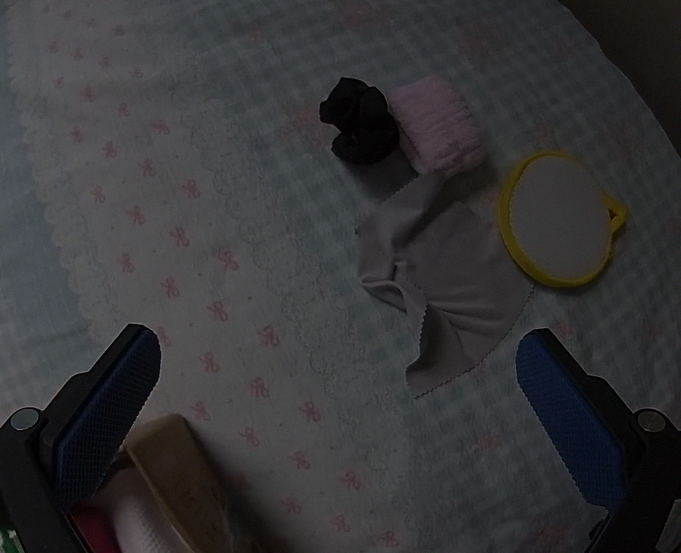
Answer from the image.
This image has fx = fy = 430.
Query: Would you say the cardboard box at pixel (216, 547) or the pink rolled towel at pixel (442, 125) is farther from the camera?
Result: the pink rolled towel
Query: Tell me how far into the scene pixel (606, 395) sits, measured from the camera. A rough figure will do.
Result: approximately 0.07 metres
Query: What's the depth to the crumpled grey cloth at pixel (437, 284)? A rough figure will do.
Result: approximately 0.30 metres
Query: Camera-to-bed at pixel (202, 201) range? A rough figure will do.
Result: approximately 0.30 metres
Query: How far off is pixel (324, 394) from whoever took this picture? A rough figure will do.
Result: approximately 0.29 metres
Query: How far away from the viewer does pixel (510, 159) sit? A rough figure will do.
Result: approximately 0.32 metres
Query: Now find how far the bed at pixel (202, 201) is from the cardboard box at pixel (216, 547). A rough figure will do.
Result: approximately 0.24 metres
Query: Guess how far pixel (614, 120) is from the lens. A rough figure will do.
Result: approximately 0.32 metres
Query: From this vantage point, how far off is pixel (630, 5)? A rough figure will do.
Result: approximately 0.38 metres
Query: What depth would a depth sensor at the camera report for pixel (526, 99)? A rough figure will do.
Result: approximately 0.32 metres
